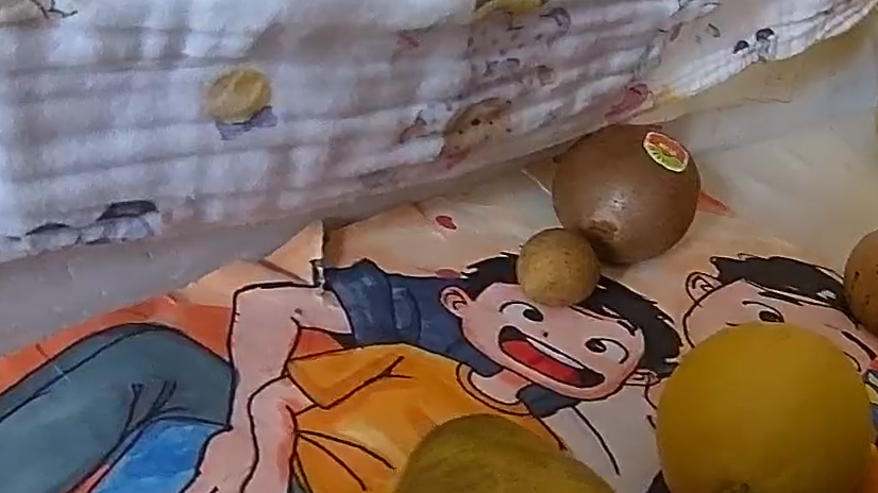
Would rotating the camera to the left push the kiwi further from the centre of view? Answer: yes
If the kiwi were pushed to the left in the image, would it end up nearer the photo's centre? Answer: yes
